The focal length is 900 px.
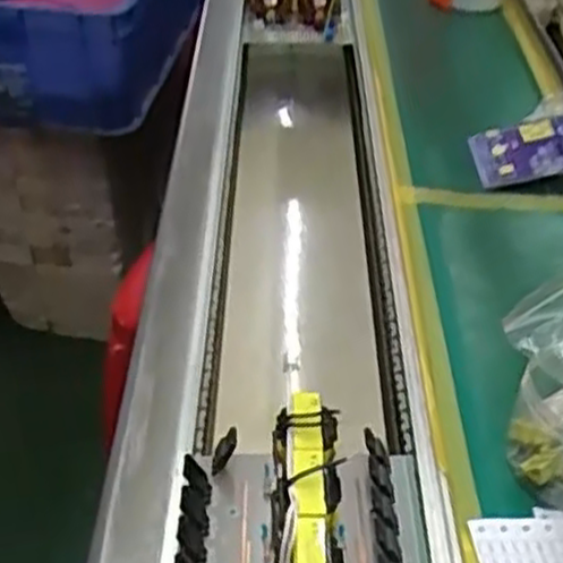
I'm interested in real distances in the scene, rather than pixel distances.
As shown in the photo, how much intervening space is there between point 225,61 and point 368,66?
185 mm

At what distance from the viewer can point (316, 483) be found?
451 mm

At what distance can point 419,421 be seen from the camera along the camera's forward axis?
1.822 feet

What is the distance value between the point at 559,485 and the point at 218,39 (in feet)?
2.40

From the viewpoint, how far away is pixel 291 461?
0.47 meters

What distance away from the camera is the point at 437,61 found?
108.7 cm

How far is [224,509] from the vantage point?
51.0 cm

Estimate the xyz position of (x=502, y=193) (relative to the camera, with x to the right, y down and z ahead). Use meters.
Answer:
(0.186, -0.073, 0.771)

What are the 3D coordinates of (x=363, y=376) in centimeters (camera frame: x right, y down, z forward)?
(8.9, 10.4, 97.4)

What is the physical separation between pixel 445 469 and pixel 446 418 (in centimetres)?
4.0

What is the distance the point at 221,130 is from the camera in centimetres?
84.9

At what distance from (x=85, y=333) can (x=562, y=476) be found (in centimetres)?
150.6

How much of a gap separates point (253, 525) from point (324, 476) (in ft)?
0.21

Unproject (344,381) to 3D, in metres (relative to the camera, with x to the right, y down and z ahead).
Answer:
(0.069, 0.108, 0.970)

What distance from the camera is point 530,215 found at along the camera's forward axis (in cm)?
75.5

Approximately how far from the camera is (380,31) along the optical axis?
1.12 metres

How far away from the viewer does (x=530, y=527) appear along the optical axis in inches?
18.56

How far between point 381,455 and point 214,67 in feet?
1.94
